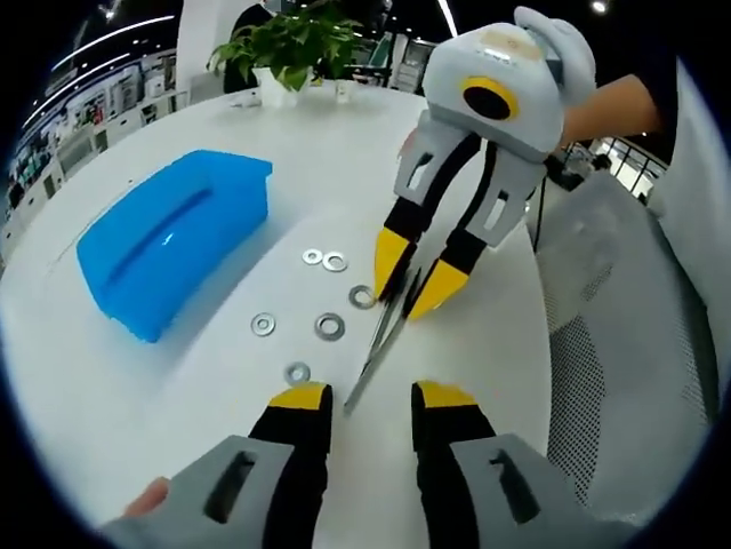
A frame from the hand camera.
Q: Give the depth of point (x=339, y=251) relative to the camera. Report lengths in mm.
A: 193 mm
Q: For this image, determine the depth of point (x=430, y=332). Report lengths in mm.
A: 157 mm
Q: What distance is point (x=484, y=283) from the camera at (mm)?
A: 199 mm
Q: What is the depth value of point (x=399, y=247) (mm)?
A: 148 mm
